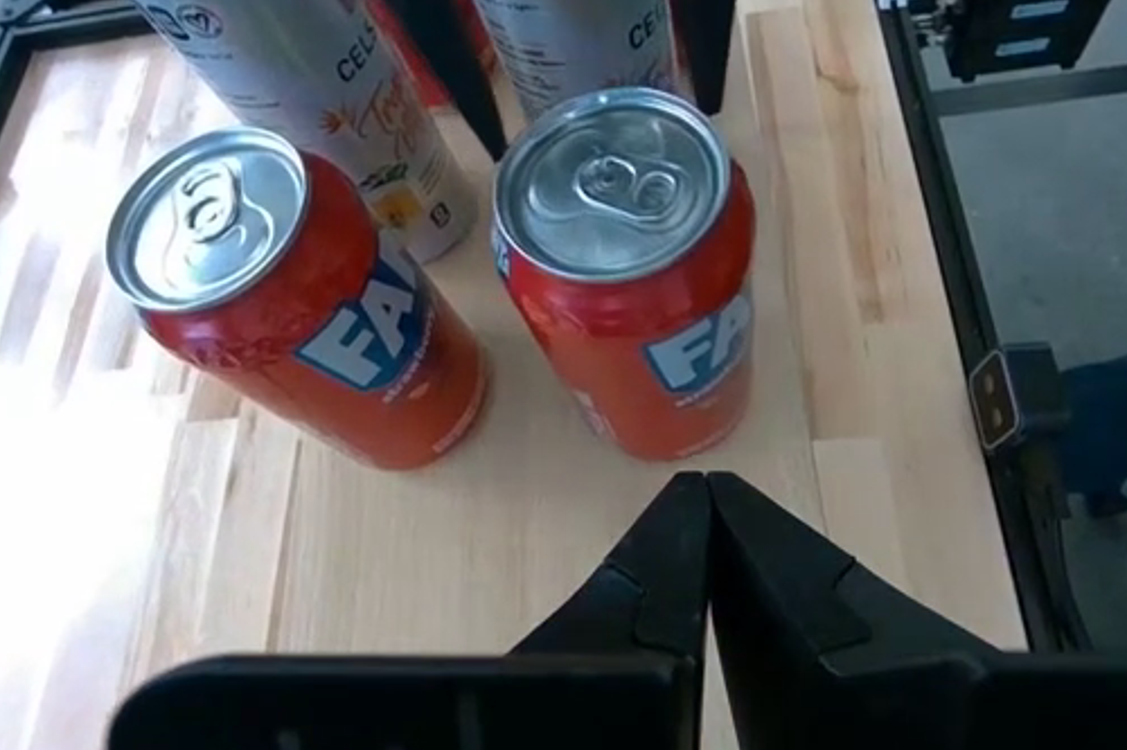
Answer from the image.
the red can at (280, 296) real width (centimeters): 6.0
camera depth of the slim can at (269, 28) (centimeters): 20.2
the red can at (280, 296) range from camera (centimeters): 17.5
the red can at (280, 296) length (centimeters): 12.3
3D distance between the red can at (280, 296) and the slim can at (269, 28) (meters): 0.084
